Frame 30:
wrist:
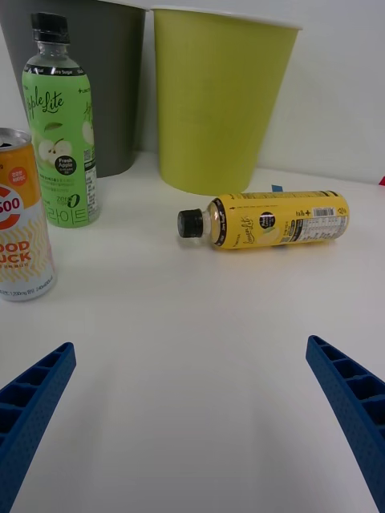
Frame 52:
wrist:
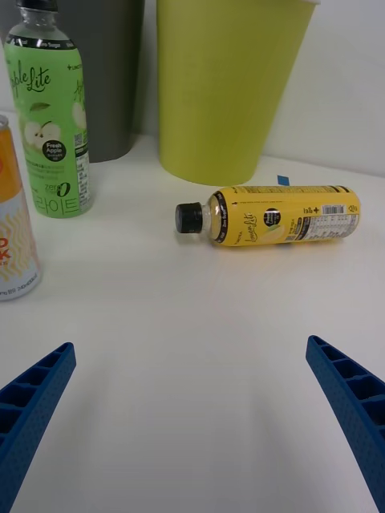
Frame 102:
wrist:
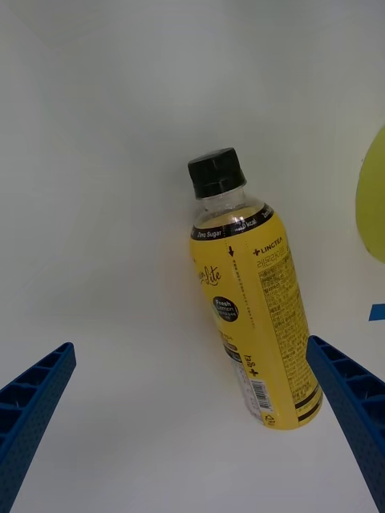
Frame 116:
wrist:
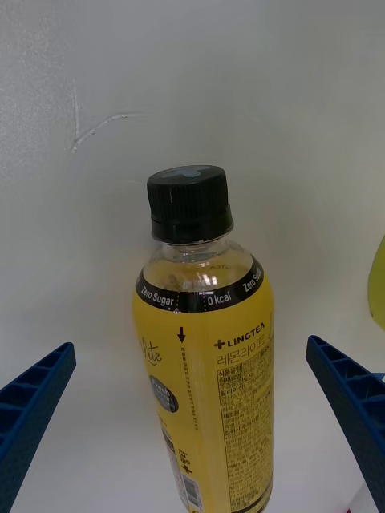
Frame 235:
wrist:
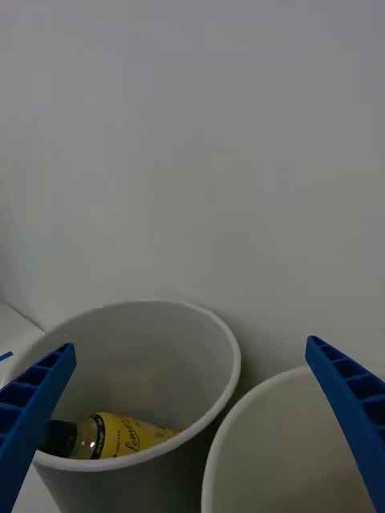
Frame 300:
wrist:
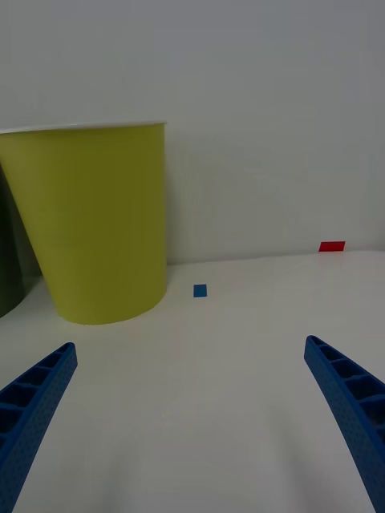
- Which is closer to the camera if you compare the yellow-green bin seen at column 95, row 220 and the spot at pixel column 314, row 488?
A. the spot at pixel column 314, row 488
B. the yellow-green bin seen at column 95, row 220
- A
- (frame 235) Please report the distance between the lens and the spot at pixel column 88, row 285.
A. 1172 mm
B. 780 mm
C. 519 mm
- C
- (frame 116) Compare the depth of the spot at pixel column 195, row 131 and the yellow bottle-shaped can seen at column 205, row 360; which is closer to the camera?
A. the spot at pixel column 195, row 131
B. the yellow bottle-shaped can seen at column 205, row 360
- B
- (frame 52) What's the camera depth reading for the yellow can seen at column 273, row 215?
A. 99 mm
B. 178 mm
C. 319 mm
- C
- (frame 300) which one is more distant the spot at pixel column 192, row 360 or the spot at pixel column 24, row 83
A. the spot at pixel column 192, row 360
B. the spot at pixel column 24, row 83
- B
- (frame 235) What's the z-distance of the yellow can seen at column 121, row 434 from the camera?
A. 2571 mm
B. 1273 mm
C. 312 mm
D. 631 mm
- C
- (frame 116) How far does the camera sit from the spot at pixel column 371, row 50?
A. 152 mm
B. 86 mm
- A
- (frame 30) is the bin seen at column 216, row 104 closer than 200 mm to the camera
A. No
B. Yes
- A
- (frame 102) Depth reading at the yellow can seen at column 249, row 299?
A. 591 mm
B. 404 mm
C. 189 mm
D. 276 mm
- C
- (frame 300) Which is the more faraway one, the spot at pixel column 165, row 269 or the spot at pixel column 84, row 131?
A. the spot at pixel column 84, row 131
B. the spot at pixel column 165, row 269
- B
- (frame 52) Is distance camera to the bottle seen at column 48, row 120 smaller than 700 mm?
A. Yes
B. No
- A
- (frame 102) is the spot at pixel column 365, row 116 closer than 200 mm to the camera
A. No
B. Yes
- A
